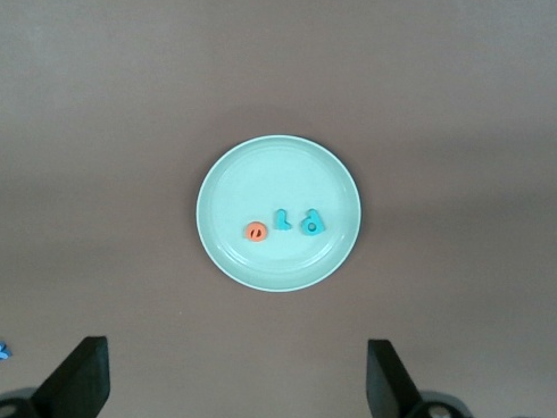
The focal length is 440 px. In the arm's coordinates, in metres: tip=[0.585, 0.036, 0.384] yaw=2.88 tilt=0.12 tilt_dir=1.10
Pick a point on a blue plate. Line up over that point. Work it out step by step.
Blue plate: at (280, 182)
Spot straight below the gripper: (266, 167)
Gap right in the image ≈ 0.017 m
Gap up in the image ≈ -0.019 m
Image right, in the arm's axes = (cos(yaw), sin(yaw)) = (cos(2.88), sin(2.88)) = (-0.966, 0.259)
Image up, in the arm's axes = (-sin(yaw), cos(yaw)) = (-0.259, -0.966)
Move = gap right · image right + gap up · image up = 0.017 · (-0.966, 0.259) + (-0.019) · (-0.259, -0.966) = (-0.012, 0.023) m
Target = tip + move = (0.585, 0.036) + (-0.012, 0.023) = (0.573, 0.059) m
Distance to move = √((-0.012)² + 0.023²) = 0.026 m
Lined up to begin with (within 0.02 m)? 0.026 ≥ 0.02, so no
